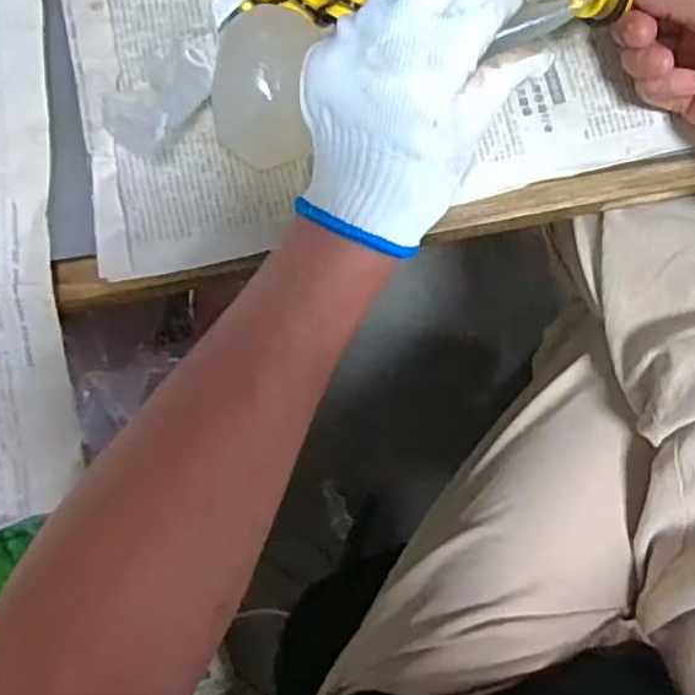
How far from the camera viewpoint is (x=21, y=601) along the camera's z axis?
0.981 ft

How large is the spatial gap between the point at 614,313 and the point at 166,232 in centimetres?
26.8

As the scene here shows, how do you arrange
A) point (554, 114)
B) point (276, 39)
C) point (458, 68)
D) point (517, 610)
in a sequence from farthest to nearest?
point (517, 610), point (554, 114), point (276, 39), point (458, 68)

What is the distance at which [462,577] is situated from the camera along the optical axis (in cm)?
43.5

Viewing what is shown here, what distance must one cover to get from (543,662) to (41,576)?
25.7cm

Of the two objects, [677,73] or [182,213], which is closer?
[677,73]

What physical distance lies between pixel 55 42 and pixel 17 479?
257 millimetres

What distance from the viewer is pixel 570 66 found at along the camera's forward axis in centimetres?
36.9

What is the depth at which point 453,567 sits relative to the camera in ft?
1.447

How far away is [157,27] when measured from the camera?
40.3cm

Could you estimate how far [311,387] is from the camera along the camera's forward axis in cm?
33.7

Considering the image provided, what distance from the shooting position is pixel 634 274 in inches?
15.71

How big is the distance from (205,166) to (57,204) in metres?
0.085

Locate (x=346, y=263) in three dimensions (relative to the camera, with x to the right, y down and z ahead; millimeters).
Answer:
(1, -43, 336)

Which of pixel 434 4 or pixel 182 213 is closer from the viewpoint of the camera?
pixel 434 4

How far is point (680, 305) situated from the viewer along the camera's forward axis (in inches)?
15.09

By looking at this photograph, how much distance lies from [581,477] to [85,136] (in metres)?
0.355

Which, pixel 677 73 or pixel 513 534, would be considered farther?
pixel 513 534

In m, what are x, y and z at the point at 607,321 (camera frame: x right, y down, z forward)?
(0.162, -0.017, 0.416)

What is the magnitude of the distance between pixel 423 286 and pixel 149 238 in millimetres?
638

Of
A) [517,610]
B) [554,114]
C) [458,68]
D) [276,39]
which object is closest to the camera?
[458,68]

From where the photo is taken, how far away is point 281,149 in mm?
363

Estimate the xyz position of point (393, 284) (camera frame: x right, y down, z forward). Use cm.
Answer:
(7.1, -9.7, 100.6)
